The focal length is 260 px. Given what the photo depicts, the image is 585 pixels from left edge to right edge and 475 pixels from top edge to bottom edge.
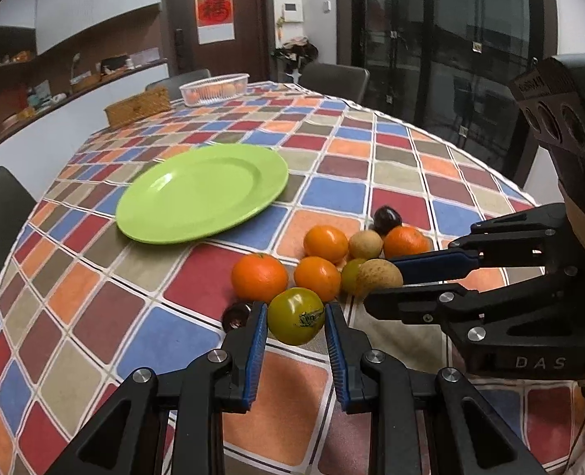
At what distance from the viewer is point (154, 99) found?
74.0 cm

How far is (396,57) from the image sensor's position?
50.88 inches

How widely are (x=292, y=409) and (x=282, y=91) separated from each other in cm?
93.9

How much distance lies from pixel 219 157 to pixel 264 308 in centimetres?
29.8

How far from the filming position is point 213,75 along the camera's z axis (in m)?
1.95

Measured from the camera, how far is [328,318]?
11.0 cm

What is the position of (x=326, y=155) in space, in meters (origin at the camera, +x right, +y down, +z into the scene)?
(0.051, -0.124, 0.371)

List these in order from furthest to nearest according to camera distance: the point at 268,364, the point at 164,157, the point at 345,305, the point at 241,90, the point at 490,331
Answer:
the point at 241,90 > the point at 164,157 > the point at 345,305 > the point at 268,364 > the point at 490,331

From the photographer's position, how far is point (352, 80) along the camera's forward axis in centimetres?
66.2

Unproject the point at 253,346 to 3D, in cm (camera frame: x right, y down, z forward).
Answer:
(-1.5, 4.1, 8.9)

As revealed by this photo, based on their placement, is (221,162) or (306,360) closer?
(306,360)

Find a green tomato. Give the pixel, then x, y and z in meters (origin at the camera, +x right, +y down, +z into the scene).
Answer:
(295, 315), at (0.001, 0.036, 0.114)

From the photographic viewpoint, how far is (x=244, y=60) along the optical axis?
198.5cm

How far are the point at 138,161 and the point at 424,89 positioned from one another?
1526 mm

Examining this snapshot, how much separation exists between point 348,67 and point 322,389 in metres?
0.85

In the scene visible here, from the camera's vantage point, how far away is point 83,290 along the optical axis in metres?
0.19

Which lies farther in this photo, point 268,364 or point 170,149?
point 170,149

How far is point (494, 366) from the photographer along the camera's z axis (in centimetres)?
5.6
